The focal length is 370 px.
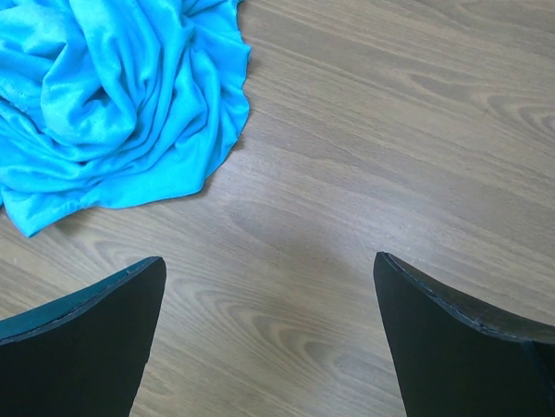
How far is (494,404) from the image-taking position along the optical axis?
0.066 metres

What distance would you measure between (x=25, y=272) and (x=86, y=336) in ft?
0.827

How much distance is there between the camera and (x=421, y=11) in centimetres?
27.1

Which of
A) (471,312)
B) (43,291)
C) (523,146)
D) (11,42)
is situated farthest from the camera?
(43,291)

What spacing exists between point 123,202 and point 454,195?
0.805 feet

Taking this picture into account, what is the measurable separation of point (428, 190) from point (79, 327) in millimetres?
236

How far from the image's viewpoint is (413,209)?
0.259 metres

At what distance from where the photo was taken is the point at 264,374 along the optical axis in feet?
0.856

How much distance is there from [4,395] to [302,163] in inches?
8.96

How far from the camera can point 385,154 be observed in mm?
265

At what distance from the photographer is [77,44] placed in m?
0.230

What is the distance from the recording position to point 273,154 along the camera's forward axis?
27.5 centimetres

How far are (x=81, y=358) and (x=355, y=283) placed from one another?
0.659ft

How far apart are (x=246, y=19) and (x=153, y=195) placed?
0.506 ft

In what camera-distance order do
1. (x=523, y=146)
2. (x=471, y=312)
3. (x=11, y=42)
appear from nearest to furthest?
(x=471, y=312) < (x=11, y=42) < (x=523, y=146)

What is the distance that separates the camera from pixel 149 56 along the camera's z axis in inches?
9.78

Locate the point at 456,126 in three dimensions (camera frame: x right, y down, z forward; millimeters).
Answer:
(129, -59, 261)

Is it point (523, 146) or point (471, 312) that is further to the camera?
point (523, 146)

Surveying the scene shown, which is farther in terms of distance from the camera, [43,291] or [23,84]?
[43,291]

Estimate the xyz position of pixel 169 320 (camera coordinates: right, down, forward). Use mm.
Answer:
(-81, 84, 273)

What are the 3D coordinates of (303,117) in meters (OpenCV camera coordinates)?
(0.020, -0.068, 0.274)

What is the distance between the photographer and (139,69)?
0.250 m

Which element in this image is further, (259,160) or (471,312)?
(259,160)
